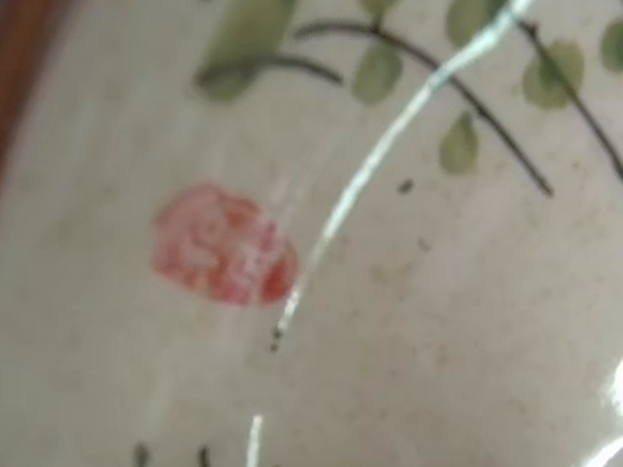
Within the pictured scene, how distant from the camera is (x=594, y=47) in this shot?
6.9 centimetres

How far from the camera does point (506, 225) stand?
0.07 metres

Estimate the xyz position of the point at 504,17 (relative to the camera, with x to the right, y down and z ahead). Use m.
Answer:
(0.019, -0.019, 0.064)

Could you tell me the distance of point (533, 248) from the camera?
0.255 ft

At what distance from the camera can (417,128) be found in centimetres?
6.6

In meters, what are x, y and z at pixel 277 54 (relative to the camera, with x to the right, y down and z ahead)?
(-0.002, -0.014, 0.059)

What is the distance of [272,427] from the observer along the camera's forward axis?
0.08 metres

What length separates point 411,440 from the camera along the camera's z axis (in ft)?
0.28

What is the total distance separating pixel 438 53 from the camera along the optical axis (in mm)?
63

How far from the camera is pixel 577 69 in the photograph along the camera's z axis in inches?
2.74

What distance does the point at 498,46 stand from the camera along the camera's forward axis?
2.57 inches
